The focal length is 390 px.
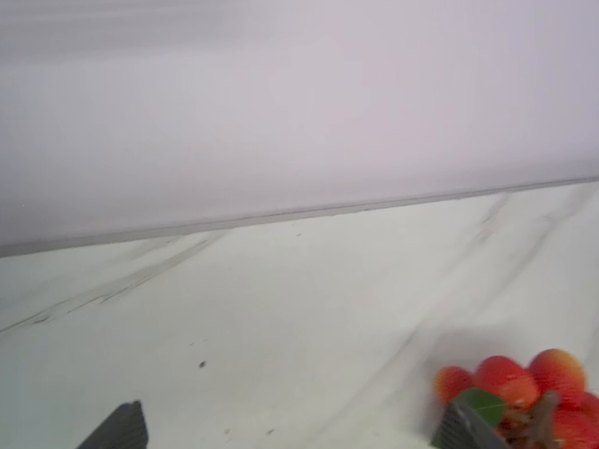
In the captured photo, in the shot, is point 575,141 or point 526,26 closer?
point 526,26

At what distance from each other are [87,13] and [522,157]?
0.540 m

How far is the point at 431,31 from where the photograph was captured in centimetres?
39.7

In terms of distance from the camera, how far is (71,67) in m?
0.361

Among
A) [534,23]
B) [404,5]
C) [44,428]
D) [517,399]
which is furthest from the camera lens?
[534,23]

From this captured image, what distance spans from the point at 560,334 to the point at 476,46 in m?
0.290

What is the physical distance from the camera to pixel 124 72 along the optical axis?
373 millimetres

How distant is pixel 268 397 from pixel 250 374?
0.026m

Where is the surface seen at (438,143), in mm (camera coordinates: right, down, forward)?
(177, -97, 495)

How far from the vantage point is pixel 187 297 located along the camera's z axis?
41.7cm

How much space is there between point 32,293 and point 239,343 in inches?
9.16

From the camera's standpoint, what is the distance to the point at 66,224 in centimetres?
47.8

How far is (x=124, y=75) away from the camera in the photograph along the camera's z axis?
37.5 centimetres

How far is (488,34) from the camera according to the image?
0.411 meters

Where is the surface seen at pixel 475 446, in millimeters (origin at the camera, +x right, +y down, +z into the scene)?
(36, 43, 83)

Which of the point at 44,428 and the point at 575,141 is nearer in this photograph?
the point at 44,428

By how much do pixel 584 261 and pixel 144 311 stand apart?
493mm

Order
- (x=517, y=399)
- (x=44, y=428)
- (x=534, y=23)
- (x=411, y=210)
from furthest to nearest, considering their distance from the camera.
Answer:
(x=411, y=210) → (x=534, y=23) → (x=44, y=428) → (x=517, y=399)

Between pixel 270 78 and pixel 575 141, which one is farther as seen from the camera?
pixel 575 141

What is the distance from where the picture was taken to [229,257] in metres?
0.452

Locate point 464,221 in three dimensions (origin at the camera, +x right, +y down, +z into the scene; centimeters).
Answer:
(20.7, -0.4, 49.3)

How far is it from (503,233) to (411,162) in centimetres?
13.7

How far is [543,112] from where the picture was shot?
1.617 feet
